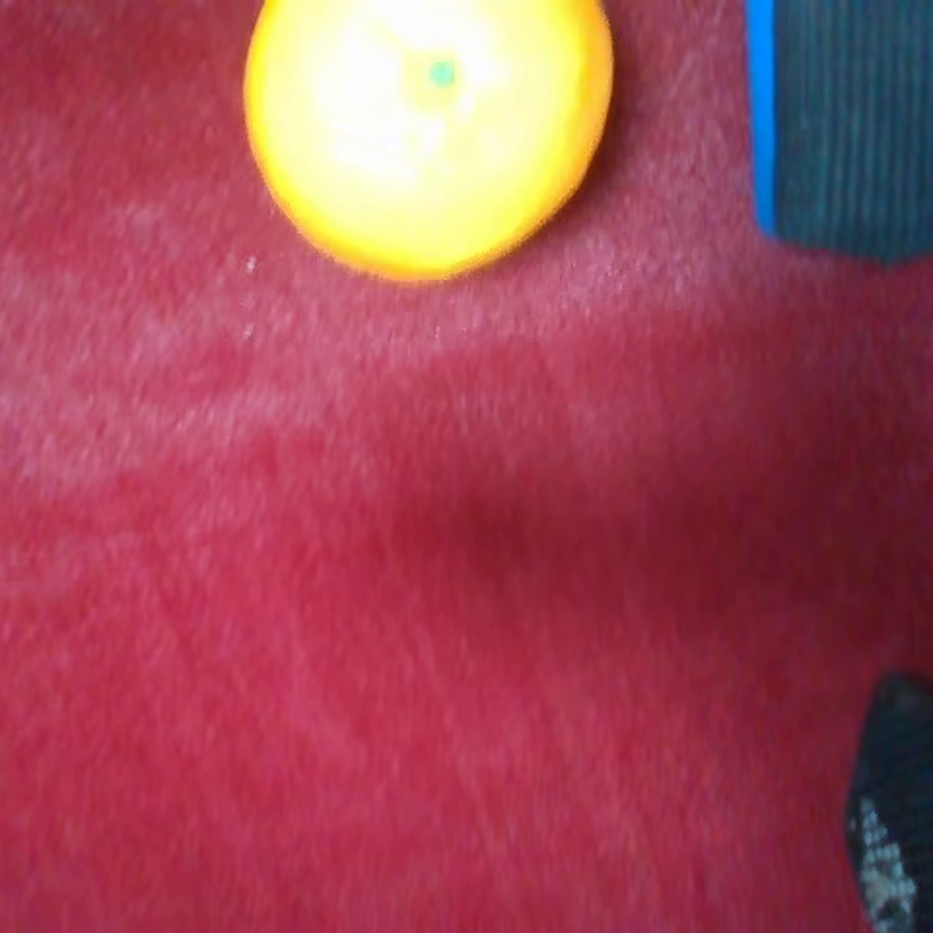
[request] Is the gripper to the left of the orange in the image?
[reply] Yep.
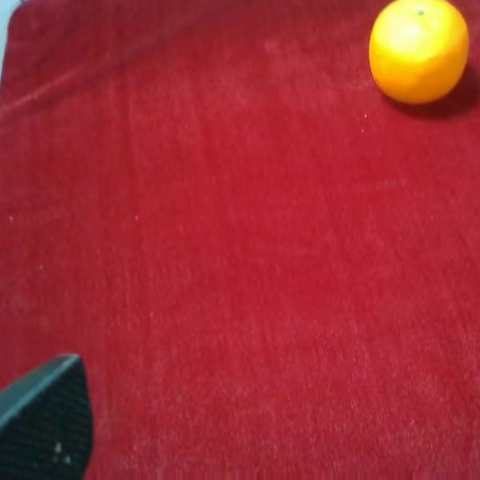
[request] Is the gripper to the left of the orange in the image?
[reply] Yep.
